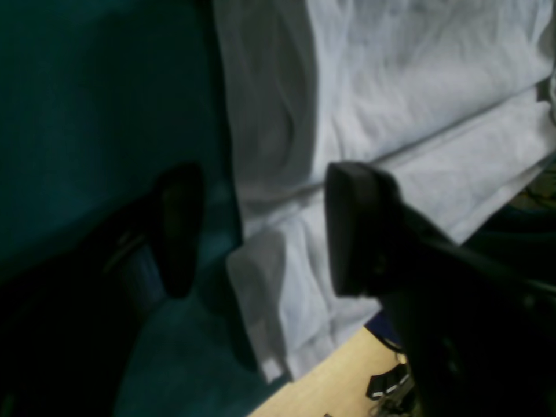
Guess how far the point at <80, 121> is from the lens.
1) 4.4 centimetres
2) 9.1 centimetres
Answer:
2
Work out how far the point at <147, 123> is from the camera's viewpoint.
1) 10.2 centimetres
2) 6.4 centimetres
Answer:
1
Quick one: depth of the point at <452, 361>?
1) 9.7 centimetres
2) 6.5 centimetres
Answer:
2
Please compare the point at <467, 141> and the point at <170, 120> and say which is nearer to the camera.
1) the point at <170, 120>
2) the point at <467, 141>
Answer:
1
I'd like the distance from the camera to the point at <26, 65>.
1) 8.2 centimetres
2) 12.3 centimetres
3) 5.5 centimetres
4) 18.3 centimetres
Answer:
1
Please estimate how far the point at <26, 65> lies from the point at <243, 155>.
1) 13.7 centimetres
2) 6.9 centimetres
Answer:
2
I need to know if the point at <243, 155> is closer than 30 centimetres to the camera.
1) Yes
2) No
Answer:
1
